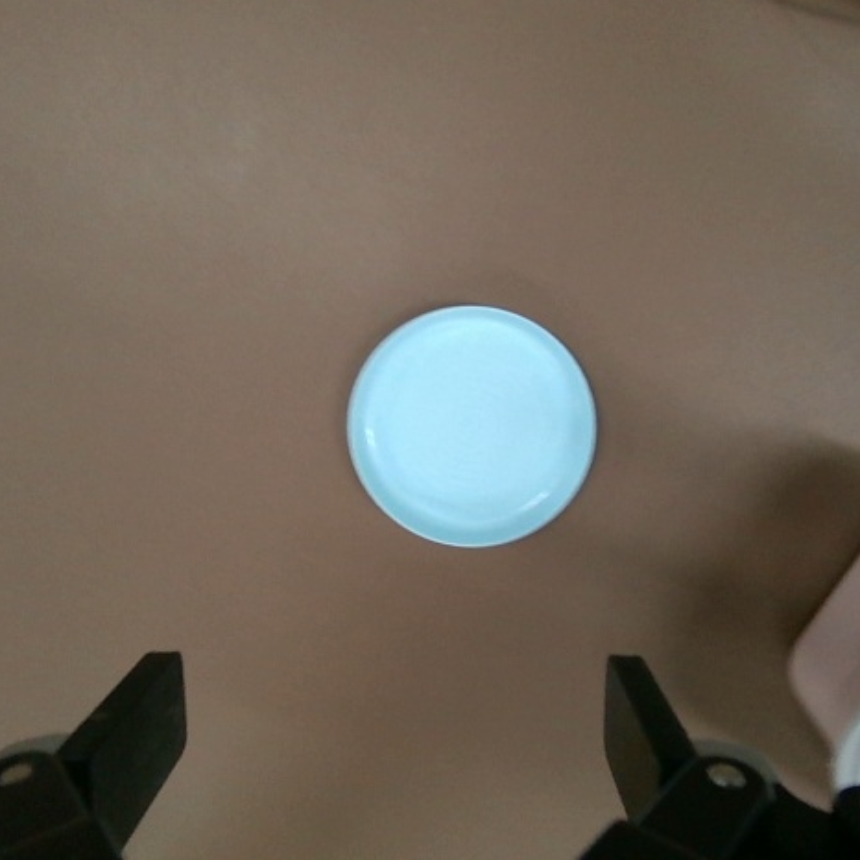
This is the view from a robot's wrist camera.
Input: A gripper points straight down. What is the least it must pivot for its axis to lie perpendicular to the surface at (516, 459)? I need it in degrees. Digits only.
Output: 3
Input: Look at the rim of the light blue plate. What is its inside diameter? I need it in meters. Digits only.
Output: 0.173
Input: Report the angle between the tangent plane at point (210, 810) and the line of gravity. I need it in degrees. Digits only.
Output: 90
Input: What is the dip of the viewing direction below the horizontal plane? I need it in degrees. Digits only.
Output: 80
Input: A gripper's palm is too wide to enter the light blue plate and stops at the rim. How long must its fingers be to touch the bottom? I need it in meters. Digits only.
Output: 0.011
